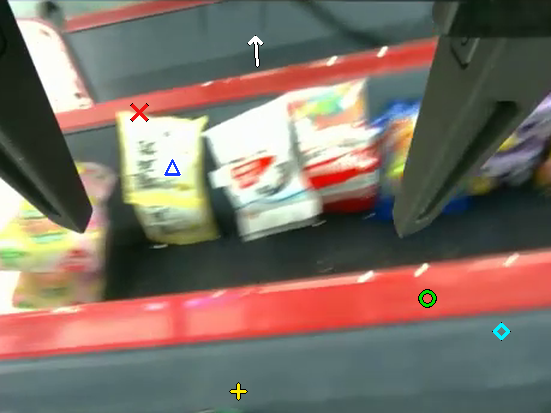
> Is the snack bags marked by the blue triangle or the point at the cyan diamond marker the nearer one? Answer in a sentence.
The point at the cyan diamond marker sits closer.
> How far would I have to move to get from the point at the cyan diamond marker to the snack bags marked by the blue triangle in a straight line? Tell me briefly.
Straight line: 21.1 in.
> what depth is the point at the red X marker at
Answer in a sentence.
It's about 24.6 in away.
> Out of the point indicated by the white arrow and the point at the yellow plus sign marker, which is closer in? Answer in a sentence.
That would be the point at the yellow plus sign marker.
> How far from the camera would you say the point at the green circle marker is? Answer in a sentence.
It's about 12.2 in away.
